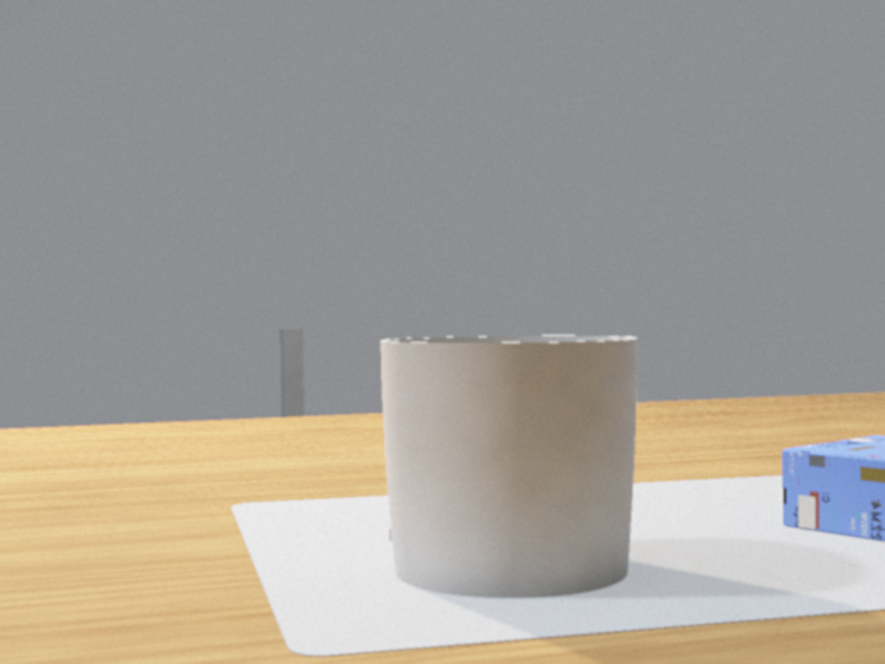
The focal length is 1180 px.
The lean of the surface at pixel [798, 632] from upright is 90 deg.
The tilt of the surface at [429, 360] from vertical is 0 deg.
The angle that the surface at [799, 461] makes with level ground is 90 deg.
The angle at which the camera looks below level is 1 deg.
